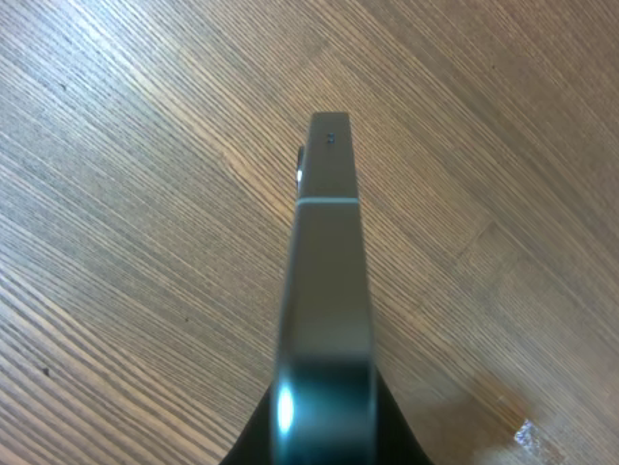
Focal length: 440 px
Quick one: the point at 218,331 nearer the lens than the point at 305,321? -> No
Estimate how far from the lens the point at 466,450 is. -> Depth: 0.324 metres.
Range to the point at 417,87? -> It's about 0.291 metres away.
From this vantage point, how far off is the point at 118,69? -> 0.253 metres, roughly.
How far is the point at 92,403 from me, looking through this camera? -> Around 0.268 metres.
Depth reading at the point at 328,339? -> That's 0.061 metres.
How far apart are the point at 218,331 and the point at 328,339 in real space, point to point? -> I get 0.230 metres.
